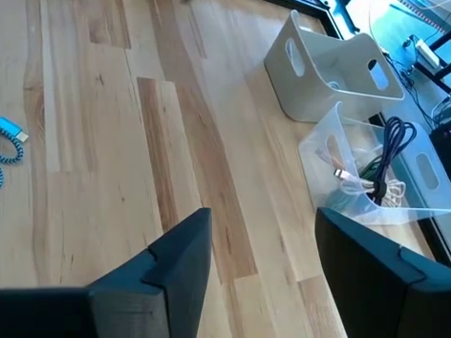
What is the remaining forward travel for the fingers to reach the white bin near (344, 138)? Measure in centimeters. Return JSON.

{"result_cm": 23.9}

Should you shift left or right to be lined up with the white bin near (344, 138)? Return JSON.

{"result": "right"}

